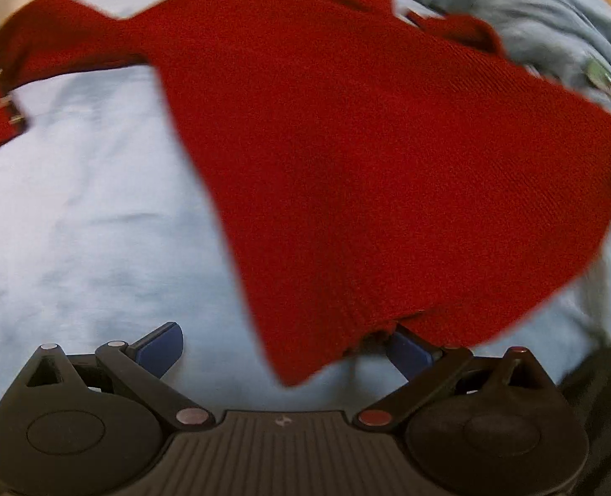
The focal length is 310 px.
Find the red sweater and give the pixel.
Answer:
[358, 160]

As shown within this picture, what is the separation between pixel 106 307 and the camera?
6.51 inches

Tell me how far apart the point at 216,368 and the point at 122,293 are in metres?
0.077

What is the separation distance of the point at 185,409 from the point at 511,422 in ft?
0.246

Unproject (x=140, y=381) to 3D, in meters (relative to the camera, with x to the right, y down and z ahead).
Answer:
(-0.044, 0.036, 0.069)

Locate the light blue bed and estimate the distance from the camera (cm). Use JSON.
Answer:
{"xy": [64, 222], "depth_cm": 18.1}

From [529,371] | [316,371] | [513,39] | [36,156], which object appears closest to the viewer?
[529,371]

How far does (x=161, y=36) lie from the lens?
0.881ft

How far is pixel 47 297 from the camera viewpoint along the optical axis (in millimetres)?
155

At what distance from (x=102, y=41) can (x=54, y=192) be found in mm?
223

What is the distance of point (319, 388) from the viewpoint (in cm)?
17.2

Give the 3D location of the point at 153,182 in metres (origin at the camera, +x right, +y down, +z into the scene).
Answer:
(-0.115, -0.050, 0.211)

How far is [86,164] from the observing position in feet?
0.675

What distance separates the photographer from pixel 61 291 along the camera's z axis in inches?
6.30

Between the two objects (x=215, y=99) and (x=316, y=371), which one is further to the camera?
(x=215, y=99)

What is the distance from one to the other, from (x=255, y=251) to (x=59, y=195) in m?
0.171

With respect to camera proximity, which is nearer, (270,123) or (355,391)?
(355,391)

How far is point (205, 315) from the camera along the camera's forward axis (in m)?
0.180

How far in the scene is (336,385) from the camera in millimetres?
174
